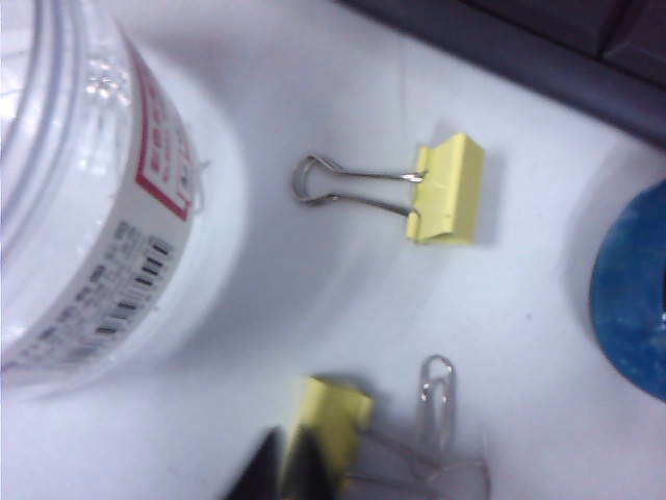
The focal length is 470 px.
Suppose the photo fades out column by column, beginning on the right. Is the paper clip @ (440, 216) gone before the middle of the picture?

yes

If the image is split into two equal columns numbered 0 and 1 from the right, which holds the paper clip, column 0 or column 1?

column 0

